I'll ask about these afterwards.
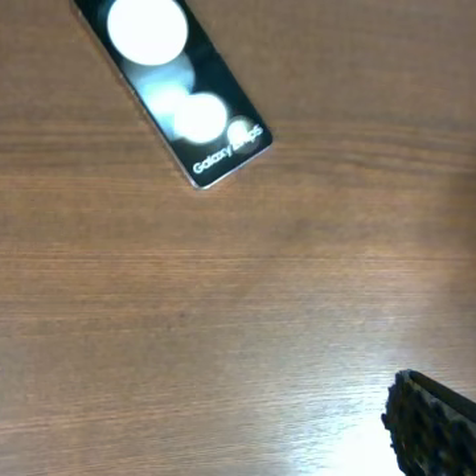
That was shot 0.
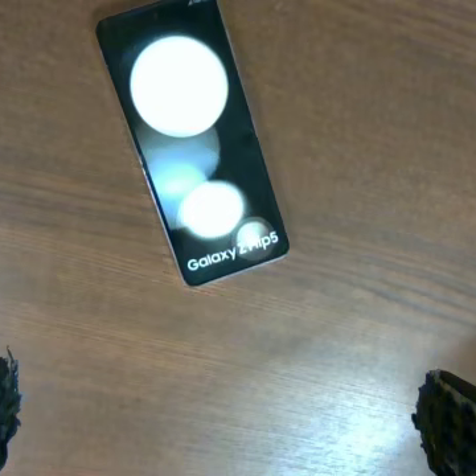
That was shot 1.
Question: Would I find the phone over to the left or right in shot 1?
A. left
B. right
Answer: A

